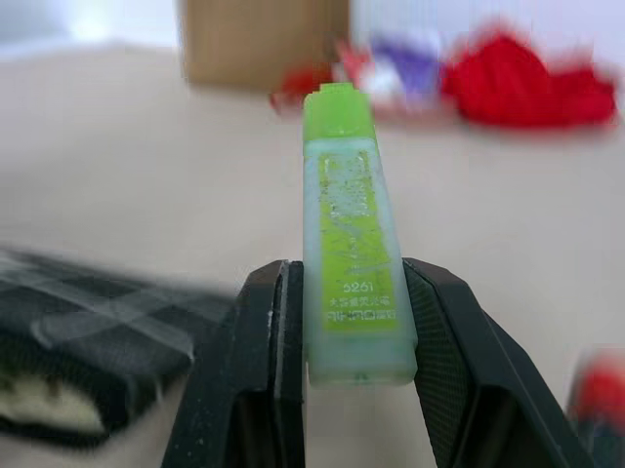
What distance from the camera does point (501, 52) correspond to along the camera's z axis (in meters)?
0.449

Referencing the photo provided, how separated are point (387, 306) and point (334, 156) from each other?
53mm

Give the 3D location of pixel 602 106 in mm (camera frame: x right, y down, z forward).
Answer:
(346, -150, 449)

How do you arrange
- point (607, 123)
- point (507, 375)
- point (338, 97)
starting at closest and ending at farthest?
point (507, 375) < point (338, 97) < point (607, 123)

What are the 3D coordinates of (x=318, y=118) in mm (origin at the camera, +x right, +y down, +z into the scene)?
(4, -39, 129)

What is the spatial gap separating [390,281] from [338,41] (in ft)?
1.680

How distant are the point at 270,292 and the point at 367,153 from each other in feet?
0.198

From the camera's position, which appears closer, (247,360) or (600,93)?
(247,360)

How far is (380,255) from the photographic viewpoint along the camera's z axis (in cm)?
8.8

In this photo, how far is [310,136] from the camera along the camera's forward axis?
12.4 cm

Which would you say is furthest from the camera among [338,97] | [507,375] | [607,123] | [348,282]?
[607,123]

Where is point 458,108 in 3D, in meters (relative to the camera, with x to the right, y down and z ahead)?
(0.177, -0.147, 0.451)

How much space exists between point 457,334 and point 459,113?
1.478 feet

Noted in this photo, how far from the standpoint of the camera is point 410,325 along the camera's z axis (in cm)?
7.8

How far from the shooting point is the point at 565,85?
0.464 metres

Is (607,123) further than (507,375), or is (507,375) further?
(607,123)

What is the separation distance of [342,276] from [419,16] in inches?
24.32

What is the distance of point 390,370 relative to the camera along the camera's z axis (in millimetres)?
73

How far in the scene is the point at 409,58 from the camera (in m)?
0.508

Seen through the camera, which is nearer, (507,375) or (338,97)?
(507,375)

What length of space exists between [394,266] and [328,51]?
0.478 m

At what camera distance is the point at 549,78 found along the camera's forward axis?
1.501 feet

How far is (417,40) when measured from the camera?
20.40 inches
